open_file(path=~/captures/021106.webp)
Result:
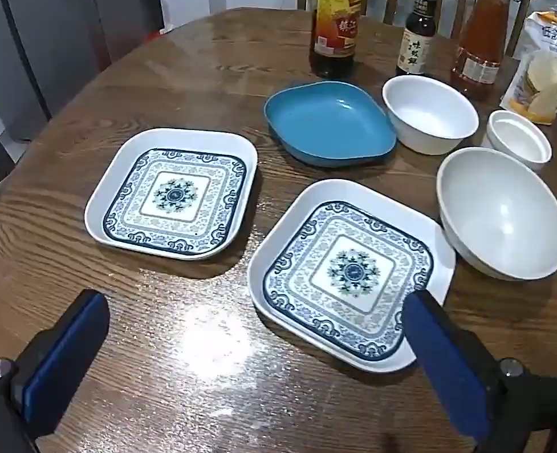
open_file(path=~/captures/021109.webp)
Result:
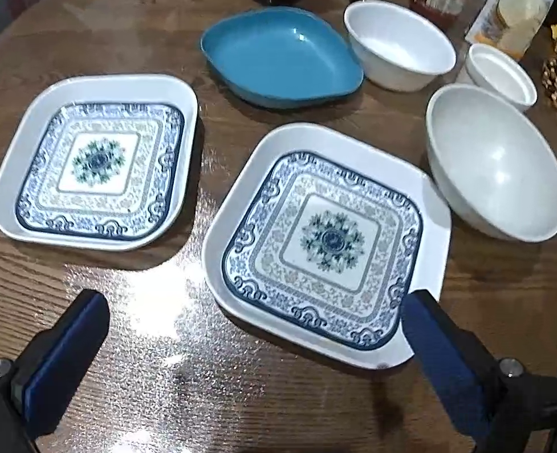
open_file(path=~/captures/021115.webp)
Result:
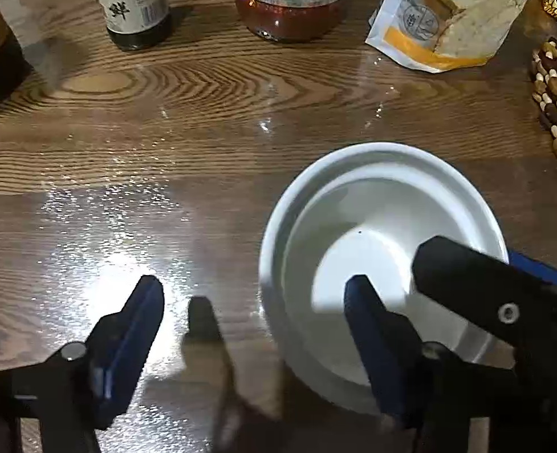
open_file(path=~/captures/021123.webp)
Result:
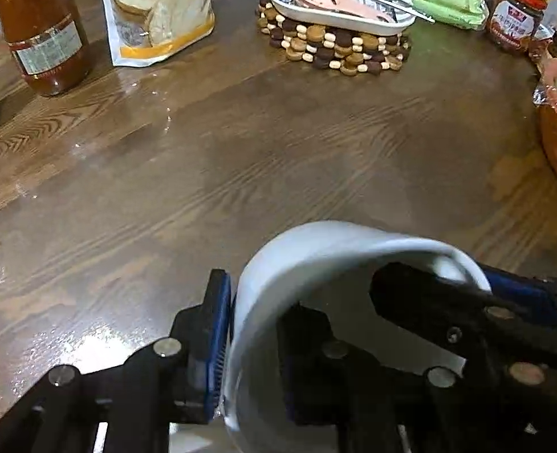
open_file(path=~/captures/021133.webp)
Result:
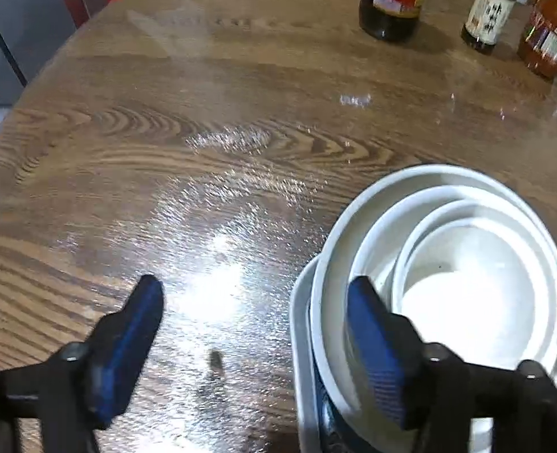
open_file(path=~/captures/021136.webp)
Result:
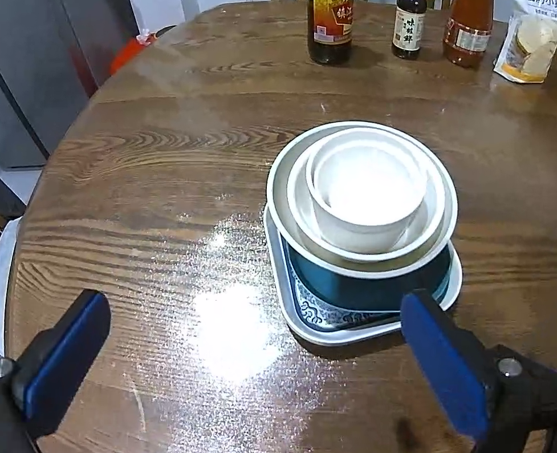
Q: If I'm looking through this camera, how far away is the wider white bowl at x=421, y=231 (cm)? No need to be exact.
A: 22
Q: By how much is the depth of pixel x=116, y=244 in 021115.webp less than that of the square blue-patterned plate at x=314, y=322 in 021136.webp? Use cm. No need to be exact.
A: 10
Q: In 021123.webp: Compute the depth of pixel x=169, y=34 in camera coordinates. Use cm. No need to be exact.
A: 26
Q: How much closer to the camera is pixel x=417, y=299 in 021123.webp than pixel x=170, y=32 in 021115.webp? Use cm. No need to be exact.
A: 10
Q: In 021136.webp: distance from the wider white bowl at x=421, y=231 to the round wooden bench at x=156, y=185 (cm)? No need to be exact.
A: 25
